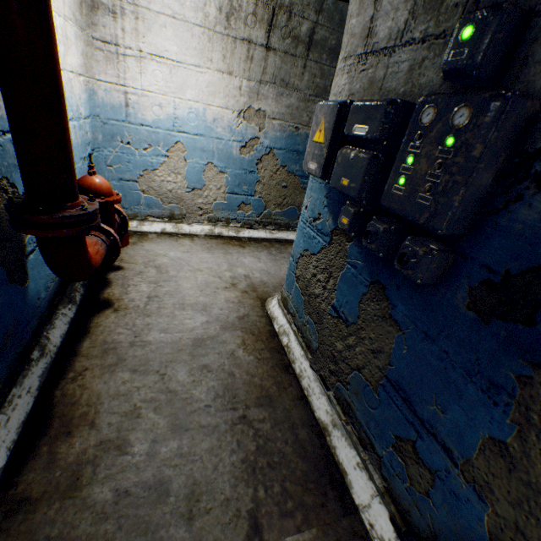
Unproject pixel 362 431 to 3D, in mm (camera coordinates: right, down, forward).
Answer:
(475, 835, 1402)

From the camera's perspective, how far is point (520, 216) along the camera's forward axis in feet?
2.56

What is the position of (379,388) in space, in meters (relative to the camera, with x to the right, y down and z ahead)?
(0.52, 0.56, 1.29)

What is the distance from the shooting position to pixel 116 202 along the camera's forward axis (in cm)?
213

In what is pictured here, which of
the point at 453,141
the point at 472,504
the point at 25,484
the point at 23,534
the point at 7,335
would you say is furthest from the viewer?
the point at 7,335

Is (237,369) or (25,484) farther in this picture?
(237,369)

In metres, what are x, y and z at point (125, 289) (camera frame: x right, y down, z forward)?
(-1.31, 0.17, 2.45)

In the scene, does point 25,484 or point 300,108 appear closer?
point 25,484

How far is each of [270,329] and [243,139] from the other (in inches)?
95.8

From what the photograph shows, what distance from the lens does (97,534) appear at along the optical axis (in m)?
1.07

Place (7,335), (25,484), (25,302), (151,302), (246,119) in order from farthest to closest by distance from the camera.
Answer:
1. (246,119)
2. (151,302)
3. (25,302)
4. (7,335)
5. (25,484)

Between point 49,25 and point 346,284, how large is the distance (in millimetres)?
1747

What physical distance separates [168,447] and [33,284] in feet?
4.03

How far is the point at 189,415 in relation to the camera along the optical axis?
1.56m

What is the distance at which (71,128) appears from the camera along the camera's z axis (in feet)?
7.15

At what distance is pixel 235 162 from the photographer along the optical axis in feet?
11.6

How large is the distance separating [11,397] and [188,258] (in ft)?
6.63

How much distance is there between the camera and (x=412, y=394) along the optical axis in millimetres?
1118

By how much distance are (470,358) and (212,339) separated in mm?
1665

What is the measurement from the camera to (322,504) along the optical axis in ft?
4.27

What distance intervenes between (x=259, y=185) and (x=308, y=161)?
2244 millimetres

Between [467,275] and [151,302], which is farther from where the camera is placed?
[151,302]

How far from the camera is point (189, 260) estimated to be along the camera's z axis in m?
3.13
